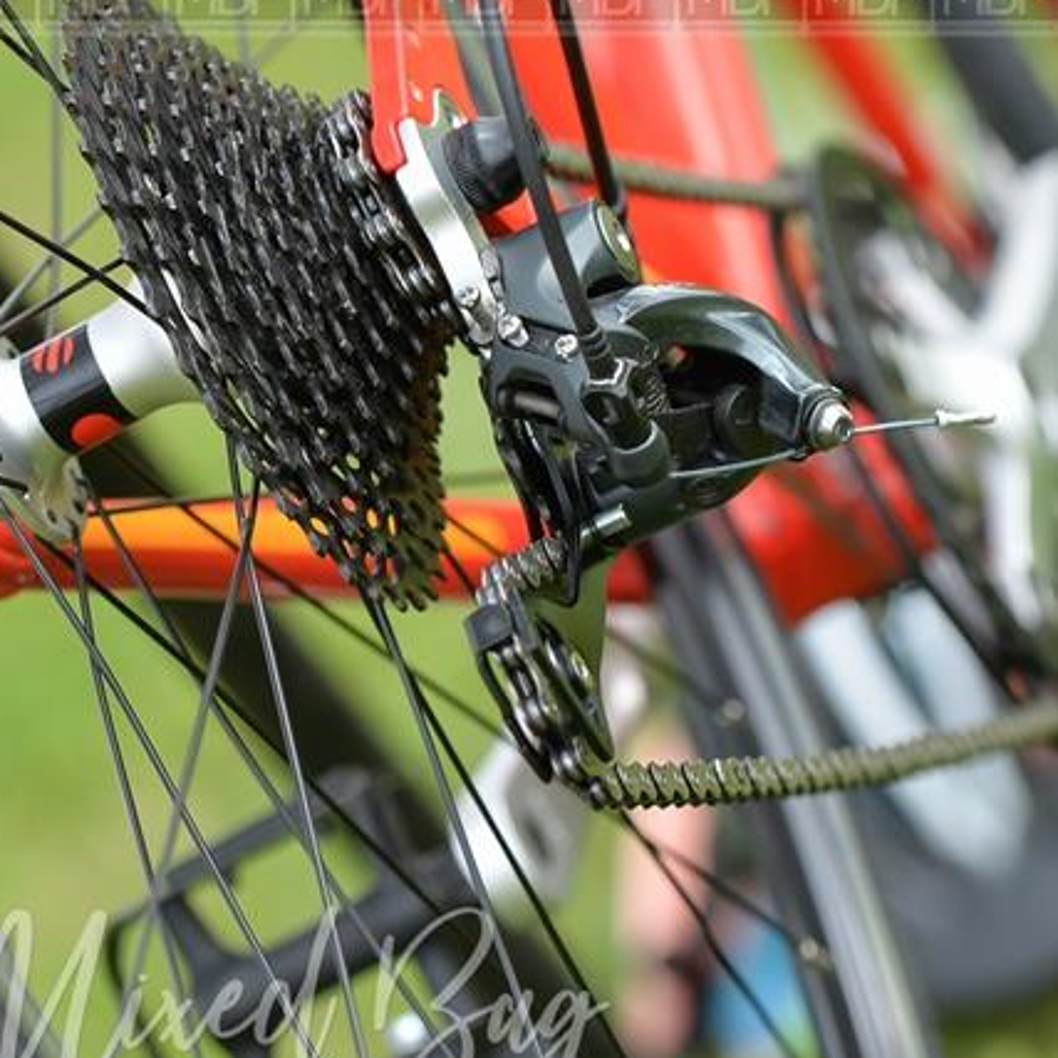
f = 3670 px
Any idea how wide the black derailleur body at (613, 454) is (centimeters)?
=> approximately 6.4 cm
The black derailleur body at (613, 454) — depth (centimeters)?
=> approximately 67.1 cm
